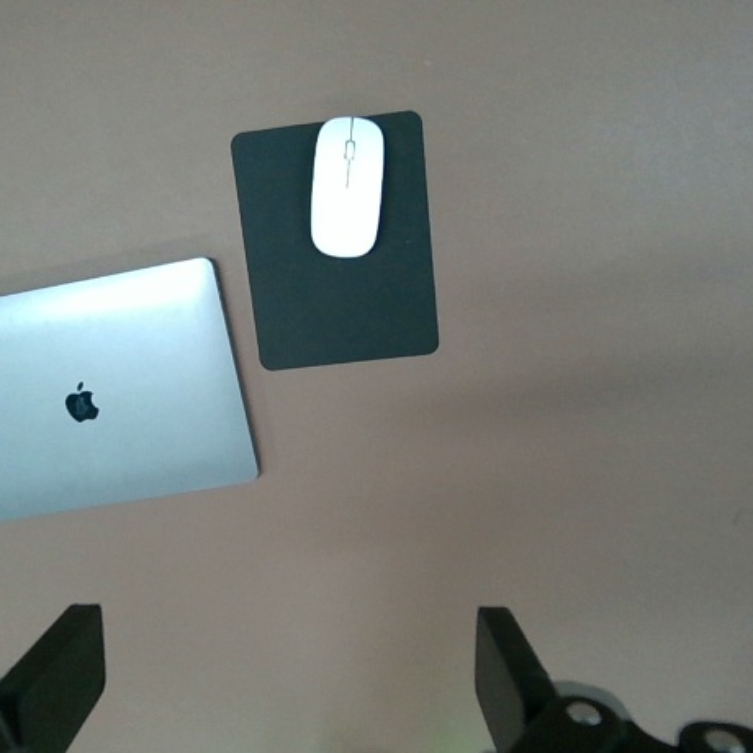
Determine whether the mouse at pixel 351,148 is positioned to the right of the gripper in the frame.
yep
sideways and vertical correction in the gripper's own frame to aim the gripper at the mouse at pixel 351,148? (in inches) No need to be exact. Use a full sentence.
Move the gripper 1 inch to the right and 9 inches up.
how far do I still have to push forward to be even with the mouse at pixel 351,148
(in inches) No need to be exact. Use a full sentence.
Along the gripper's pointing direction, the mouse at pixel 351,148 lies ahead of the fingertips by 15 inches.
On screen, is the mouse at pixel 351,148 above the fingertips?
Yep.
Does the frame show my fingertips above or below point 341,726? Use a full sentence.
In the frame, the fingertips are above point 341,726.
